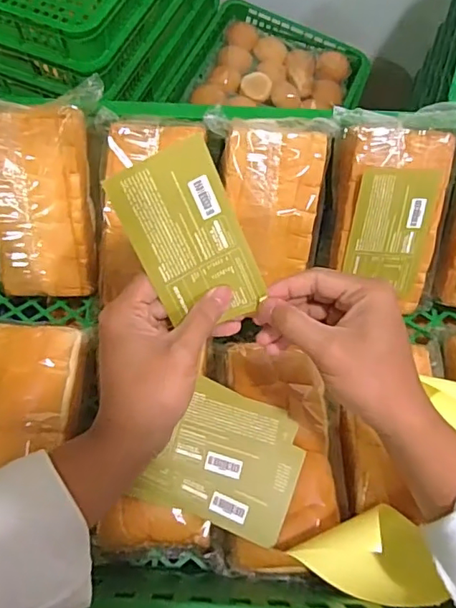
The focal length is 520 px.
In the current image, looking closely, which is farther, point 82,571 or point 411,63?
point 411,63

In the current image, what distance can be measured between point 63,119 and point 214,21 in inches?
40.96

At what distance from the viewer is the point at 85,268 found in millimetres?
517

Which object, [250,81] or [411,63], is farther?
[411,63]

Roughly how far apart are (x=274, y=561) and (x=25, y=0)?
3.416 feet

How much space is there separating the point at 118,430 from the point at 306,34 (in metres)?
1.315

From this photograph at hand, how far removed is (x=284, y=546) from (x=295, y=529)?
0.014 meters

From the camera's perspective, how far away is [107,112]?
1.516 feet

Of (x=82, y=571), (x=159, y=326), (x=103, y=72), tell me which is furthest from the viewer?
(x=103, y=72)

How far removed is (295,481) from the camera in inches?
17.04

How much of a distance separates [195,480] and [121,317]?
16.1 centimetres

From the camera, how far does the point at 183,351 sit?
33.2cm

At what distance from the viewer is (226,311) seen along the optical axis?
0.372 metres

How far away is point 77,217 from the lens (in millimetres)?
483

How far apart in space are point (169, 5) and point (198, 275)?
35.91 inches

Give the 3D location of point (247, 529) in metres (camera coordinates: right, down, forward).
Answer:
(0.014, 0.169, 0.424)

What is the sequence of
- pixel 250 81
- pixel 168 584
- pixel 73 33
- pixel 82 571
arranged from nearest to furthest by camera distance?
pixel 82 571, pixel 168 584, pixel 73 33, pixel 250 81

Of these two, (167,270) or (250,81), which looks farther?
(250,81)

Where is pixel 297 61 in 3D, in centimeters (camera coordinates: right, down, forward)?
(18.3, -63.5, 128.9)

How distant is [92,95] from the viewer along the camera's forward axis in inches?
17.43

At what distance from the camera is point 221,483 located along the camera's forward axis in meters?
0.430

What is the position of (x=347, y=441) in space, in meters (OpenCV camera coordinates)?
(0.104, 0.118, 0.483)

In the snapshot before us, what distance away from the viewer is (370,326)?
34.1cm
